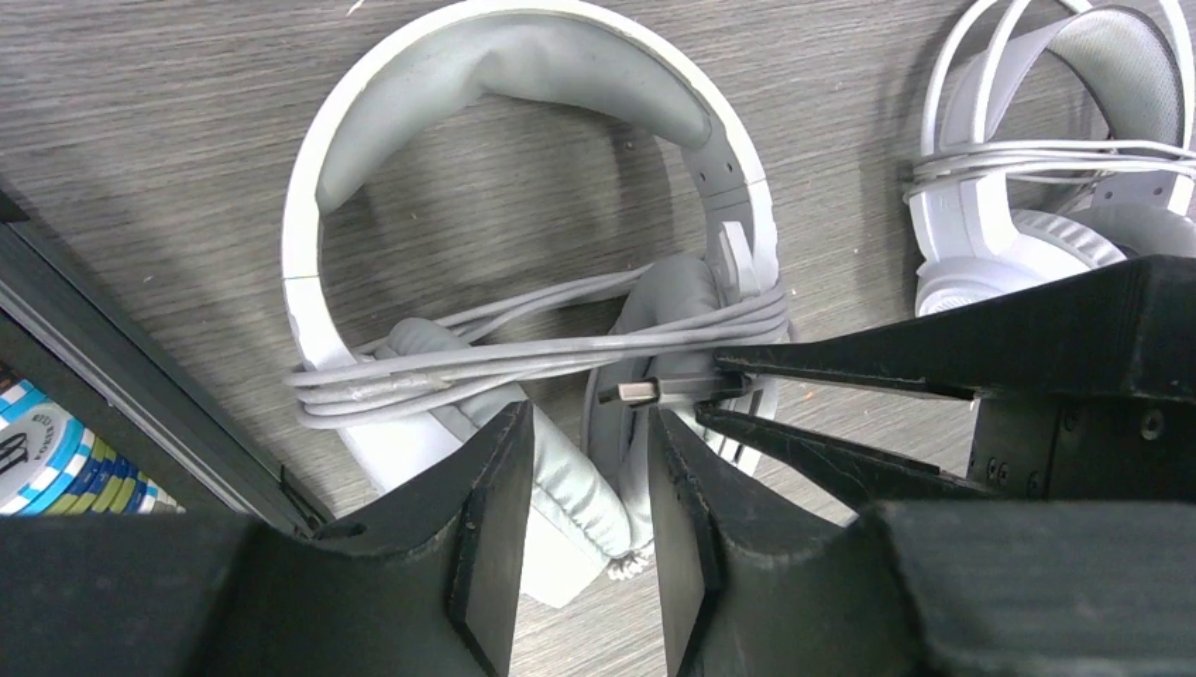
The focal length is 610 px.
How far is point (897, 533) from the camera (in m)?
0.03
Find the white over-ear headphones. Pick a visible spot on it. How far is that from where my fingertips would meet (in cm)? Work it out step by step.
Where the fingertips would meet: pixel (587, 415), depth ≈ 14.9 cm
White over-ear headphones: pixel (409, 391), depth ≈ 17.5 cm
Ahead = object depth − fingertip depth = 17.5 − 14.9 = 2.6 cm
Right of the fingertips ≈ -5.2 cm
Down from the fingertips ≈ -0.4 cm
Straight-line distance = √(ahead² + right² + down²) = √(2.6² + (-5.2)² + (-0.4)²) = 5.8 cm
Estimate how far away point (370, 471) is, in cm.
18.8
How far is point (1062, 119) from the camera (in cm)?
36.9
